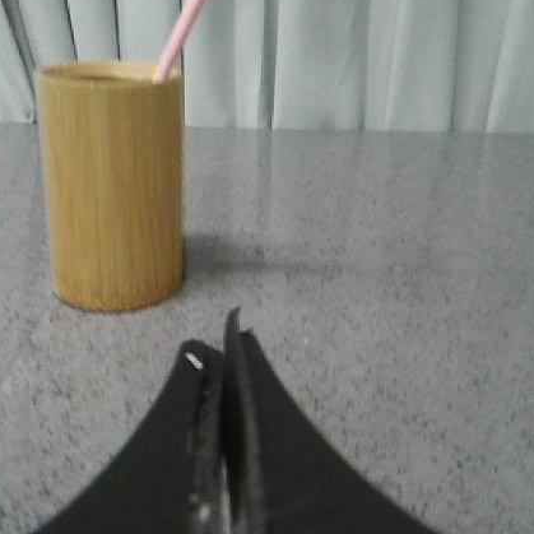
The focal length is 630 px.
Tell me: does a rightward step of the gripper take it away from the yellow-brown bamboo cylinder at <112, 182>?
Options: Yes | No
Yes

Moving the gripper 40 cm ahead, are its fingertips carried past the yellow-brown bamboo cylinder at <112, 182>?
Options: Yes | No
Yes

